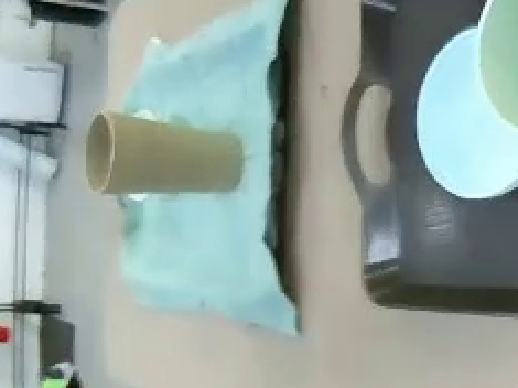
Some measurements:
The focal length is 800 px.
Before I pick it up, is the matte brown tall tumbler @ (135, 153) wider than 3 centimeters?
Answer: yes
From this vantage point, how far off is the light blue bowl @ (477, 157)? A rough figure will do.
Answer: around 52 centimeters
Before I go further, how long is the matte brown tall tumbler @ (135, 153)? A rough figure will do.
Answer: around 17 centimeters
